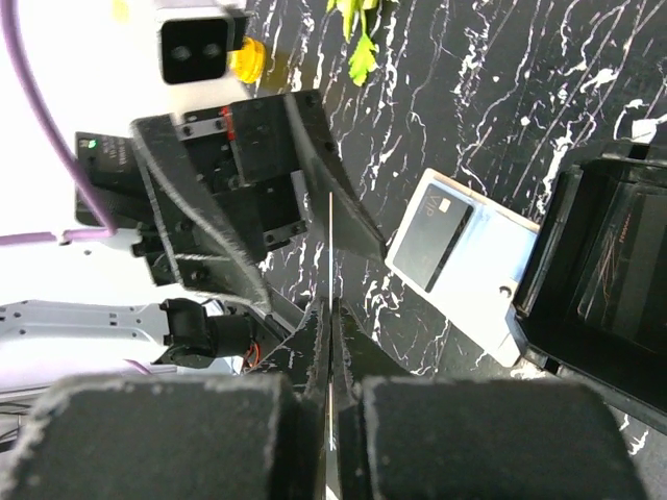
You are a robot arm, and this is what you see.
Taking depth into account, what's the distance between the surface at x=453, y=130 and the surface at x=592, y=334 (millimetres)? 202 millimetres
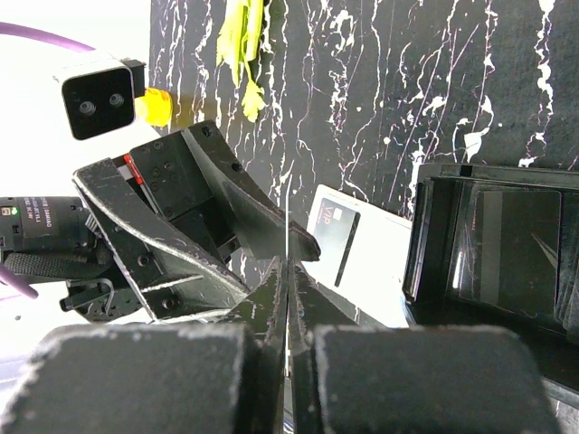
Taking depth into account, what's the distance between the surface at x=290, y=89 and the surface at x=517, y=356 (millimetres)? 438 millimetres
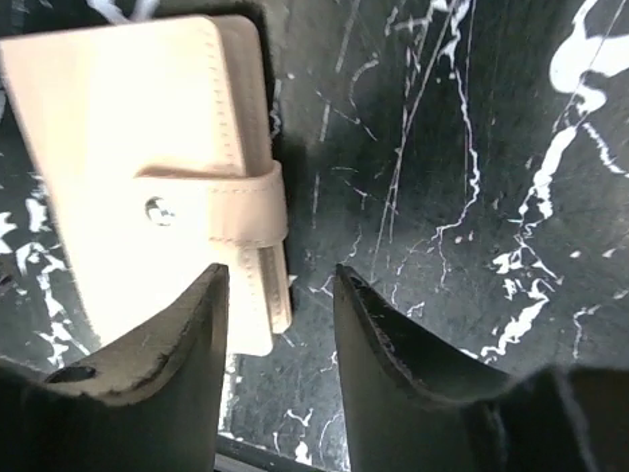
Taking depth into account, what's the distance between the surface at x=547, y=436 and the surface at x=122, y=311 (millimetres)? 169 millimetres
